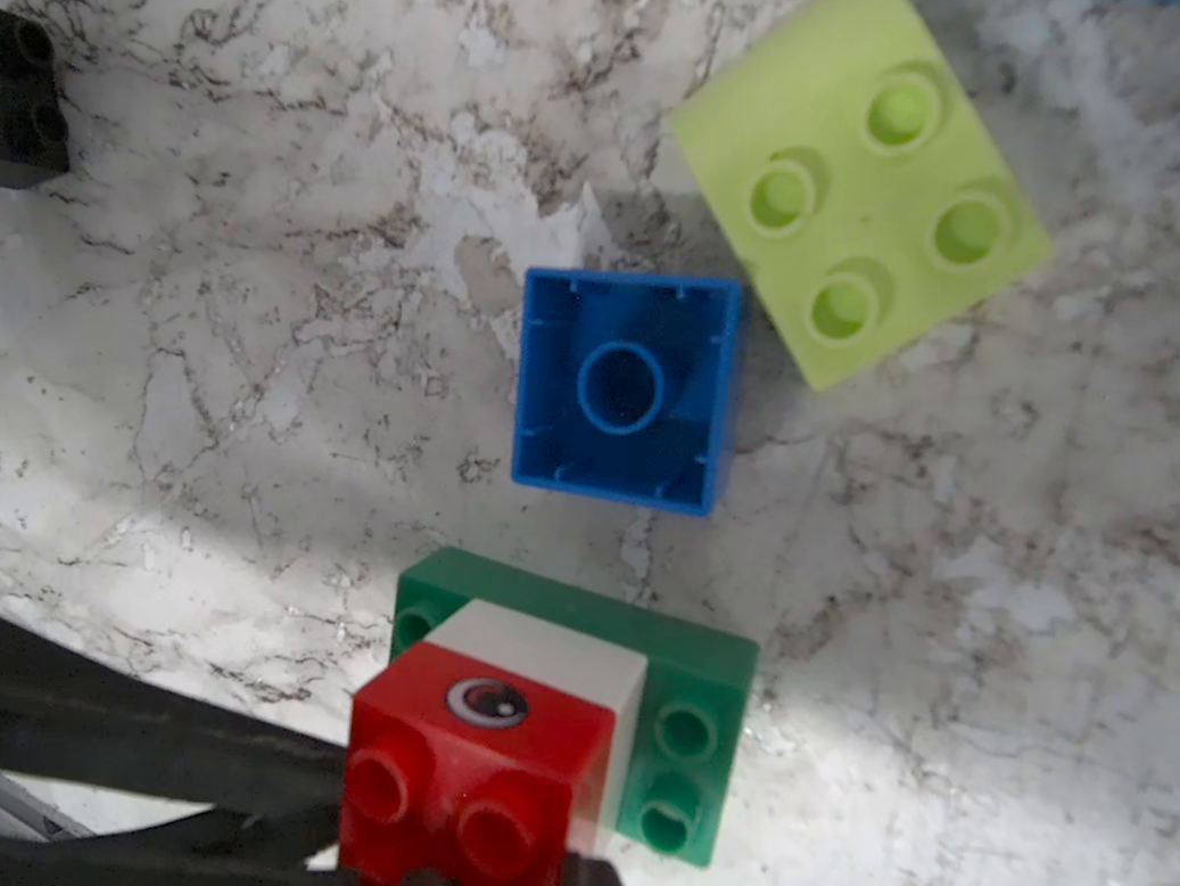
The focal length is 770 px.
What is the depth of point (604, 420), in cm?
11.8
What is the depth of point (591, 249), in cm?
13.7
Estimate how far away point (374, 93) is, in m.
0.149
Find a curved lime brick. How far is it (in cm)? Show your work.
Location: (865, 196)
Opposite edges: (769, 35), (936, 323)
Span in the image = sqrt((936 - 769)**2 + (323 - 35)**2) = 333 px
Actual span ~ 4.4 cm
Depth = focal length * actual span / span in the image = 770 * 4.4 / 333 = 10.2 cm
